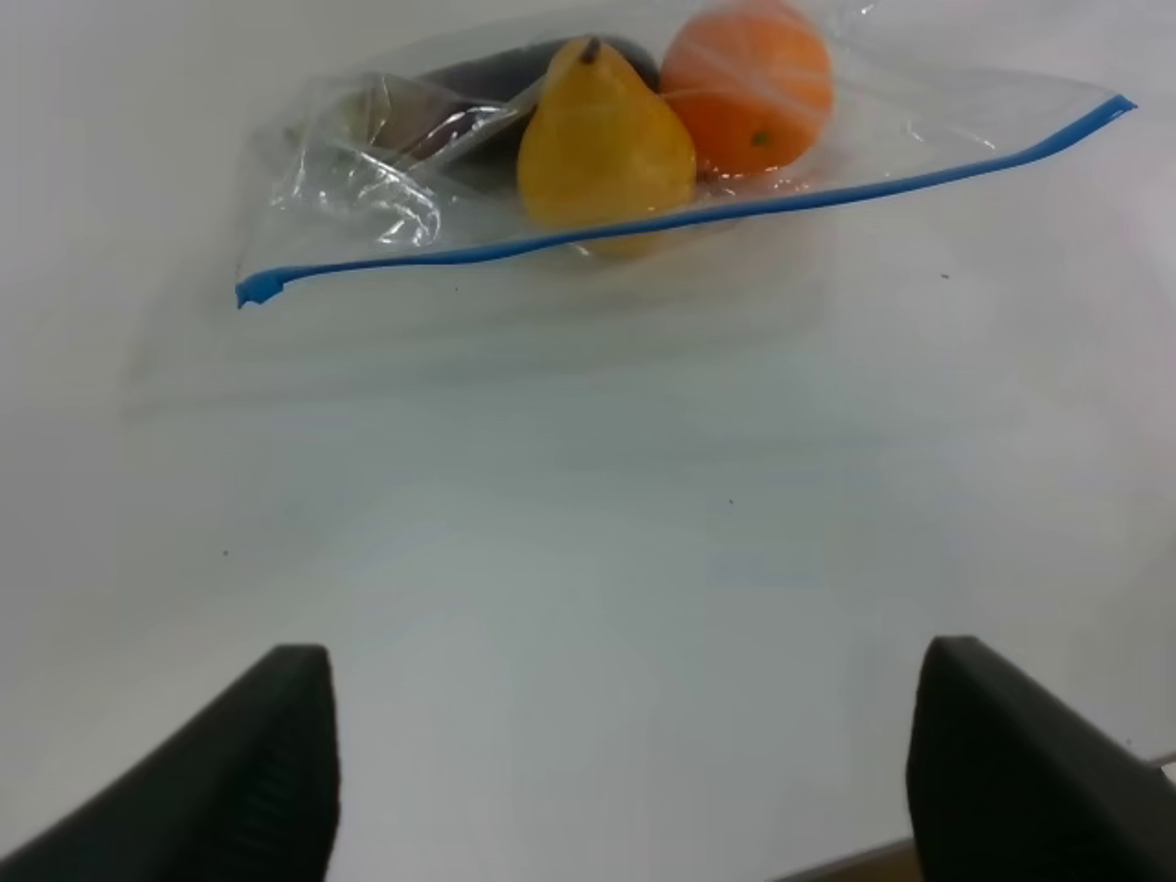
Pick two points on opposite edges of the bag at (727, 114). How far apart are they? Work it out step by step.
True size ≈ 38.6 cm
Endpoints: (268, 176), (1029, 74)
Size in the image = √((1029 - 268)² + (176 - 74)²) = 768 px
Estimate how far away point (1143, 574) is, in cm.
42.1
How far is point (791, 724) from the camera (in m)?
0.38
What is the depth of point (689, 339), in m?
0.47
